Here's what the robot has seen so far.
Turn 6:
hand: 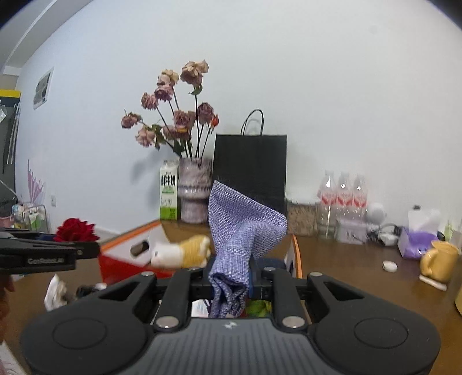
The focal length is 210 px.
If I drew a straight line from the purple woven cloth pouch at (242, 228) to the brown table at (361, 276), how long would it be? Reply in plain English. Roughly 0.405m in a straight line.
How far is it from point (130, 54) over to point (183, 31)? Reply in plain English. Somewhere around 0.342m.
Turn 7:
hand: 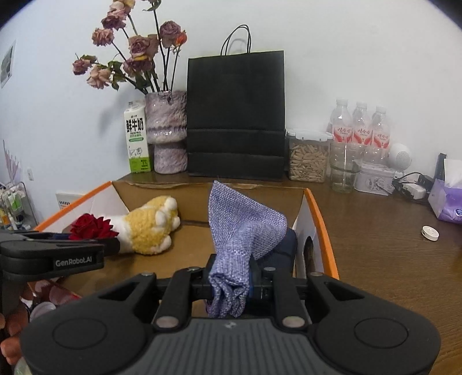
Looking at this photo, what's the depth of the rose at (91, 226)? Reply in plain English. Approximately 0.192m.
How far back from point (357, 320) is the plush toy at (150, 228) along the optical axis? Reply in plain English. The plush toy at (150, 228) is 0.195m farther back.
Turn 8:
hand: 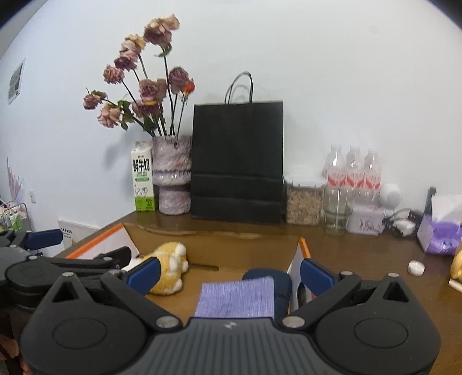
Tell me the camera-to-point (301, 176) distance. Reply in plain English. Roughly 0.591m.
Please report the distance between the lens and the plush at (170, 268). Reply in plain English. Maybe 0.282m.
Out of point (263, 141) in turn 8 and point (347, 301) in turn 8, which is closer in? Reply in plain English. Point (347, 301) in turn 8 is closest.
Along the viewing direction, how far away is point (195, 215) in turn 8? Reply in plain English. It's roughly 0.622m from the lens.
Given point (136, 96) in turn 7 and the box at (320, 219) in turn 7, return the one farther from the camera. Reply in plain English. The more distant is point (136, 96) in turn 7.
